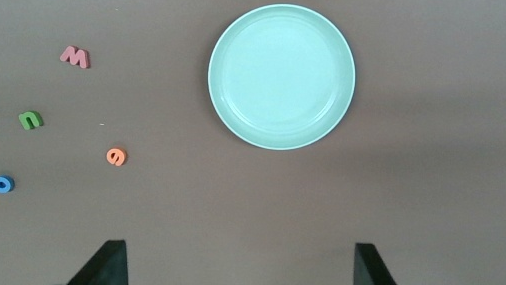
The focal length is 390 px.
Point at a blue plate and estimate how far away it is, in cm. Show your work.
Location: (281, 64)
Endpoints: (208, 77), (354, 77)
Apparent size = 354 − 208 = 146 px
Actual size ≈ 19.7 cm
Distance = focal length × actual size ÷ apparent size = 390 × 19.7 ÷ 146 = 52.6 cm
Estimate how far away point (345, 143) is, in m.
0.57
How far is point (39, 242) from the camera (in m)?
0.59
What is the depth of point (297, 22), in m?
0.52
